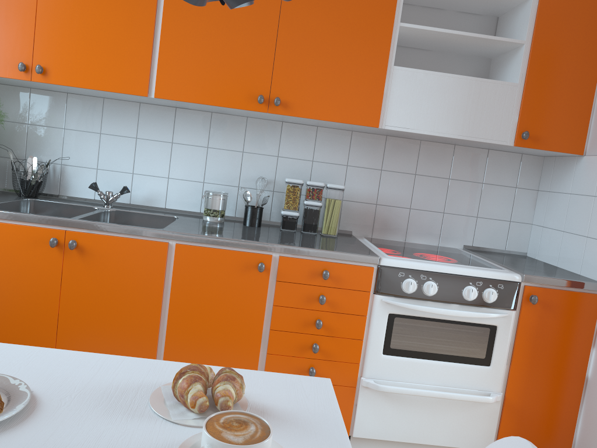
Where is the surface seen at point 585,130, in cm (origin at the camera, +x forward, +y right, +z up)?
(243, 142, 41)

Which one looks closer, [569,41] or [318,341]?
[318,341]

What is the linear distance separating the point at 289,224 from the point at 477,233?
3.49 ft

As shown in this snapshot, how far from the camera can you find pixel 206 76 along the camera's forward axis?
91.9 inches

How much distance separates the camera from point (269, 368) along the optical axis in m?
2.17

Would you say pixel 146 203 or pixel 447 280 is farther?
pixel 146 203

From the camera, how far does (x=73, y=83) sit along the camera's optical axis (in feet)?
7.60

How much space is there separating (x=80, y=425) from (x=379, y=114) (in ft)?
6.40

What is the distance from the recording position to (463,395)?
217 centimetres

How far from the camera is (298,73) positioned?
7.71 feet

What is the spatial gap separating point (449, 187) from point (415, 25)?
0.89 meters

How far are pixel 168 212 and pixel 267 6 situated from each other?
1.14 m

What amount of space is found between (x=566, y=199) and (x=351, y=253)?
121 cm

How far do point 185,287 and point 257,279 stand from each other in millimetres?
296

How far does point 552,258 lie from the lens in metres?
2.61

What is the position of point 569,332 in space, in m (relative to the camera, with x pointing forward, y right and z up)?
(2.21, 1.22, -0.49)

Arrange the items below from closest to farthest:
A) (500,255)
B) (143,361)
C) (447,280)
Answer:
(143,361)
(447,280)
(500,255)

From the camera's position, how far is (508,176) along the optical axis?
9.20 feet

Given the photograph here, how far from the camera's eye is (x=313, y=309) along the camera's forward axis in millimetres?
2152

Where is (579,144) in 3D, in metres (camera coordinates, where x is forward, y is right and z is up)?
(2.44, 1.40, 0.35)

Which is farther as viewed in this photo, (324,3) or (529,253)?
(529,253)

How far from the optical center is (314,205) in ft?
8.42

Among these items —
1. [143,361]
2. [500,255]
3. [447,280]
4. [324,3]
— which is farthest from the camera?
[500,255]
